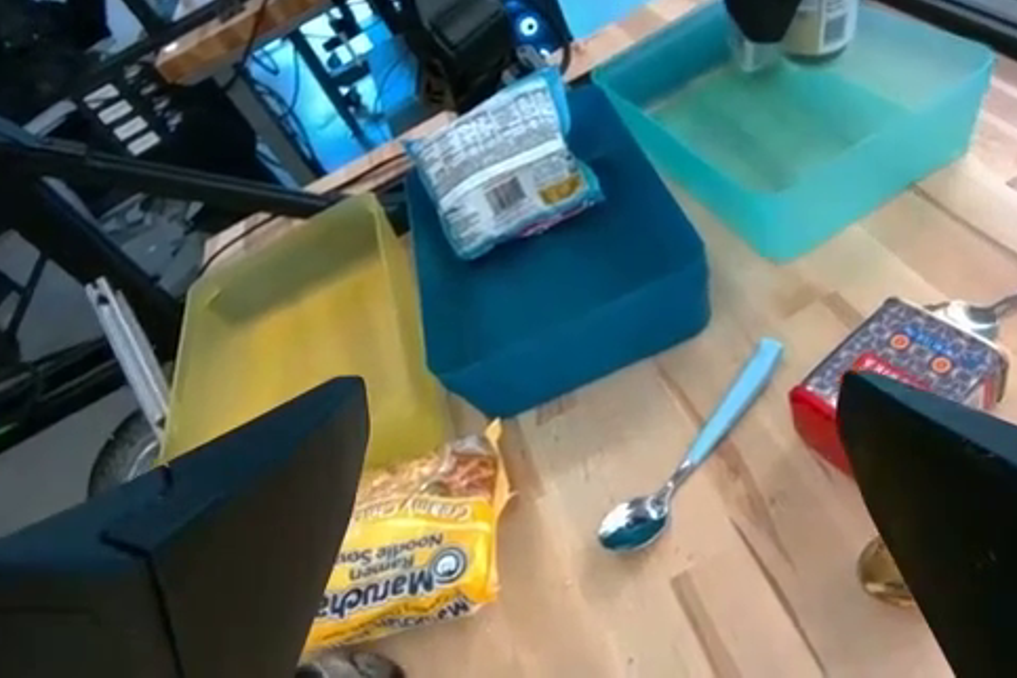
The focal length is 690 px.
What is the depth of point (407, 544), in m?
0.370
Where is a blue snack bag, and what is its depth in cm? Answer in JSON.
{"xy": [508, 184], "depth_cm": 54.3}
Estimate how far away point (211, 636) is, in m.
0.067
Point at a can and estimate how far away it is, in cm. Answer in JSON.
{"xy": [822, 32], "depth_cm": 49.6}
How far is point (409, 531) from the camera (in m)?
0.376
